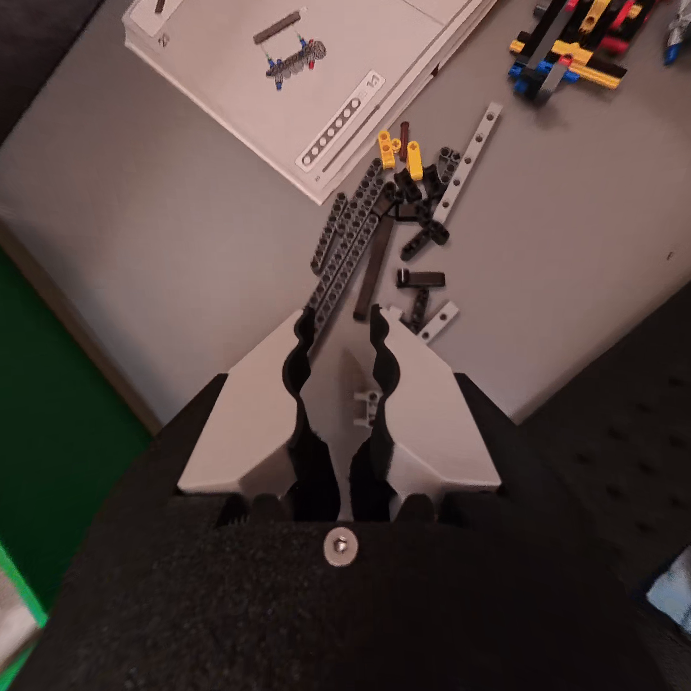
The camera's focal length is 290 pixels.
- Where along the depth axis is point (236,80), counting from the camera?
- About 202 millimeters
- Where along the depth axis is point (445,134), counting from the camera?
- About 196 millimeters
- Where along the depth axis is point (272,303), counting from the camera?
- About 196 millimeters
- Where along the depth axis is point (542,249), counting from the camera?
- About 188 millimeters
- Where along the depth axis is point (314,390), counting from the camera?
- About 191 millimeters
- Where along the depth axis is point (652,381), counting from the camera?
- About 160 millimeters
